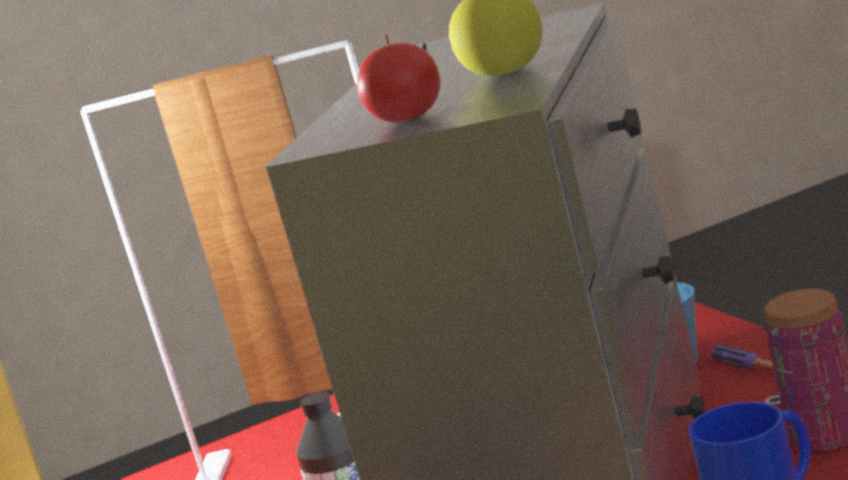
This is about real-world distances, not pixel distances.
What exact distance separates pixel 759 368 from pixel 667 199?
3.277m

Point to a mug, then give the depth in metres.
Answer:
(750, 453), 1.348 metres

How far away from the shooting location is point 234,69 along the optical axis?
5.530 feet

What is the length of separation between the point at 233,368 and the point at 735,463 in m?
3.309

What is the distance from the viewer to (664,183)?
16.342ft

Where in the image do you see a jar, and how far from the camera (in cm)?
(810, 365), 148.8 cm

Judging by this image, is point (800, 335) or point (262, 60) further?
point (262, 60)

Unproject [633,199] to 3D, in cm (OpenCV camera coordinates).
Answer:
(20.3, -3.9, 150.0)

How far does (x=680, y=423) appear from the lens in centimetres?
153.1

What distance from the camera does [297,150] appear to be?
1305mm

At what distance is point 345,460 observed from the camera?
60.64 inches

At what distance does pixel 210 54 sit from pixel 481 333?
3.217 m

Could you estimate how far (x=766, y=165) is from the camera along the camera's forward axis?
511.2 centimetres

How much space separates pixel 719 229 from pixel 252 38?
165.8 cm

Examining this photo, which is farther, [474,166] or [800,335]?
[800,335]

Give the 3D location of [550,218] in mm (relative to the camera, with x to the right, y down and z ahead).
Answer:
(101, -17, 1233)

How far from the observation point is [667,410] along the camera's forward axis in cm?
146.6

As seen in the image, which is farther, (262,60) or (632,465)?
(262,60)

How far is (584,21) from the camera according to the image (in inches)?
60.96
